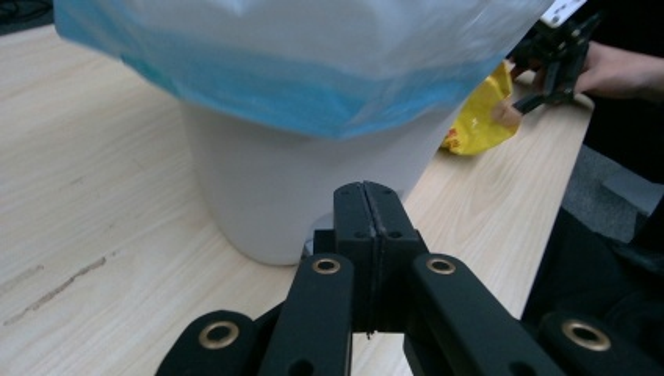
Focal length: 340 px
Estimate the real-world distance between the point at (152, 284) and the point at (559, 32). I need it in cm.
49.2 cm.

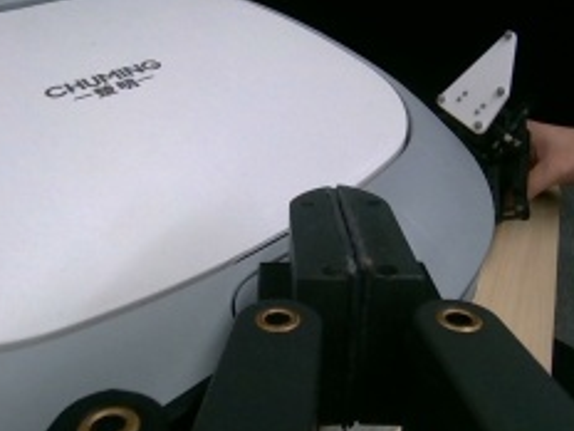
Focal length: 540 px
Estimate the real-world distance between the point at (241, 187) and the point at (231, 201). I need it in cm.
0.8 cm.

